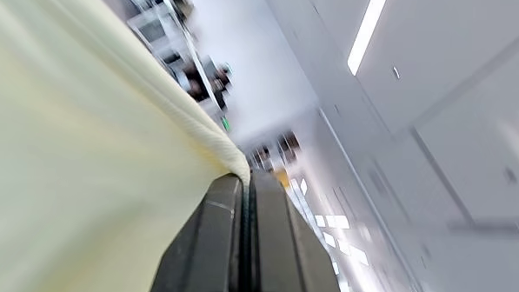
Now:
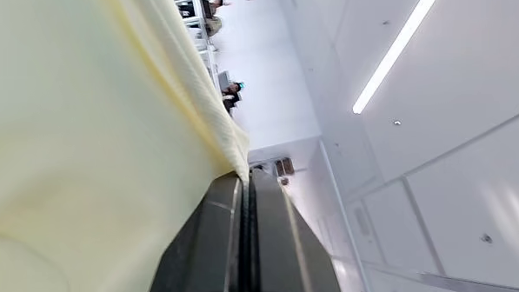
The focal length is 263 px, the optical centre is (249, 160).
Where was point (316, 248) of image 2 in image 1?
on the gripper
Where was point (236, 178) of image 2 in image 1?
on the gripper
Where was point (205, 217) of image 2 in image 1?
on the gripper
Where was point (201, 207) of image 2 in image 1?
on the gripper
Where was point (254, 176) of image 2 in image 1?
on the gripper
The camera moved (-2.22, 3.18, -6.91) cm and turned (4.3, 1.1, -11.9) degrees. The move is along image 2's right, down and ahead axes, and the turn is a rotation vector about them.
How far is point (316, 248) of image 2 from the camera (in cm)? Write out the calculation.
Match in image 1: it moves with the camera, so can't triangulate
Depth by eye ≈ 6.2 cm
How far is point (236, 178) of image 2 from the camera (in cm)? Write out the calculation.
Match in image 1: it moves with the camera, so can't triangulate
Depth by eye ≈ 7.8 cm
